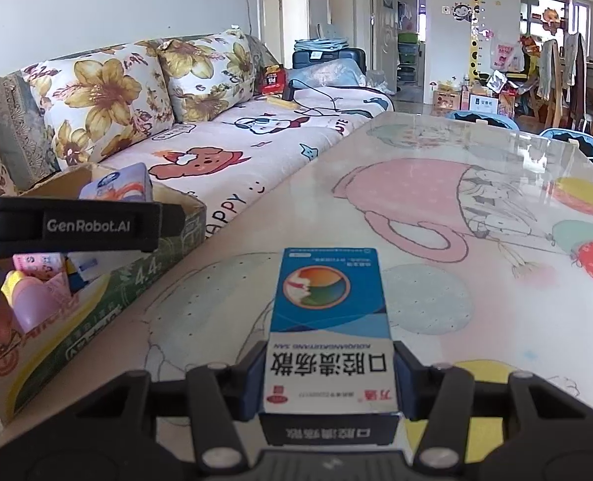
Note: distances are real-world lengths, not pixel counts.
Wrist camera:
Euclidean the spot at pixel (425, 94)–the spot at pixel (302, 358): 415.1 cm.
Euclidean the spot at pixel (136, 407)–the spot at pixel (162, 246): 26.4 cm.
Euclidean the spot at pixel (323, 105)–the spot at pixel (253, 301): 134.5 cm.
